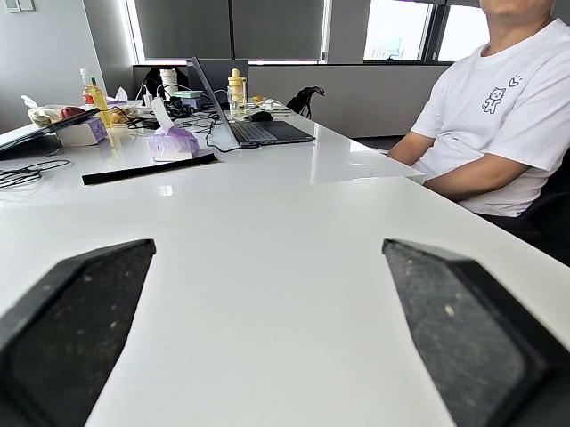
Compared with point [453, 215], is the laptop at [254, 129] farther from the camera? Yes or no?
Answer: yes
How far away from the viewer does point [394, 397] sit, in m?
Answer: The camera is 0.192 meters from point [394, 397].
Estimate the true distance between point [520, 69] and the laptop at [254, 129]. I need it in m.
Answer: That's roughly 0.716 meters.
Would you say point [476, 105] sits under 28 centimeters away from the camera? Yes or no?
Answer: no
